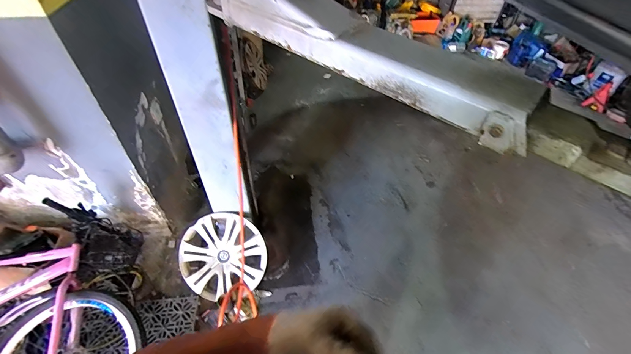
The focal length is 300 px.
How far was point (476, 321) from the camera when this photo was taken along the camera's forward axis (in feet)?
4.49

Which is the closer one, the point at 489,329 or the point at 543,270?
the point at 489,329

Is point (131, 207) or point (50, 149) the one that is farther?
point (131, 207)

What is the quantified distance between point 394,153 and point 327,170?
0.60 m

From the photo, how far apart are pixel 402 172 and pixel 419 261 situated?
72.4cm

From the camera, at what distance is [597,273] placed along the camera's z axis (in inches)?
64.01

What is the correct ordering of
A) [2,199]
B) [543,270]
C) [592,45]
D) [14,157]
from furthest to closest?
[543,270]
[2,199]
[14,157]
[592,45]

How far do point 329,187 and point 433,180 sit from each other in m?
0.74

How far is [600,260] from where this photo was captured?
1687 mm

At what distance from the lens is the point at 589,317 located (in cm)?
149.0

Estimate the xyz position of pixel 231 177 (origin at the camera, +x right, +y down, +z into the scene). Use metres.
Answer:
(-0.362, 0.002, 1.306)

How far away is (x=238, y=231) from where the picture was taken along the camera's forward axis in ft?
4.76

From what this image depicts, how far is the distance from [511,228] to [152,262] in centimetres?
197.4

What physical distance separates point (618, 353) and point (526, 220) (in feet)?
2.25

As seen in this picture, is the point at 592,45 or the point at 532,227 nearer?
the point at 592,45

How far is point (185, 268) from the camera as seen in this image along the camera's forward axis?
1.49m

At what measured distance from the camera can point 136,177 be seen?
1329mm

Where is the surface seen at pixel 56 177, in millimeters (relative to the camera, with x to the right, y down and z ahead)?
(-1085, 4, 1267)

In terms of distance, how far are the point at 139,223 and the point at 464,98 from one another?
1.61 meters

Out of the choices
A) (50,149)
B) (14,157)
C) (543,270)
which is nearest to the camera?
(14,157)

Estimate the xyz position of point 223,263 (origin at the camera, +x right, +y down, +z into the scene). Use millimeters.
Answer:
(-447, 417, 1464)

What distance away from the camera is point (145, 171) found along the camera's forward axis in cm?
140.6

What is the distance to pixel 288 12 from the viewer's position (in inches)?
23.39
